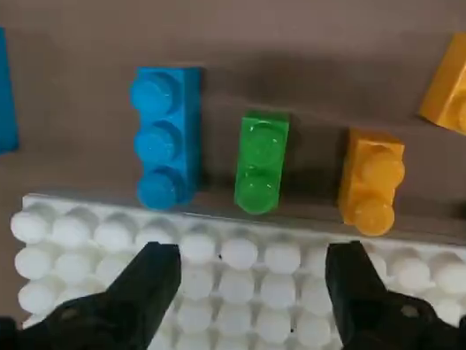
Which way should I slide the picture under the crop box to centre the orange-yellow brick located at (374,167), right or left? left
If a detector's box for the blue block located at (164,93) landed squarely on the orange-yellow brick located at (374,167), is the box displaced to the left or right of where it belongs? right
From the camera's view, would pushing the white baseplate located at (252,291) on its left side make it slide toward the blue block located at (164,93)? no
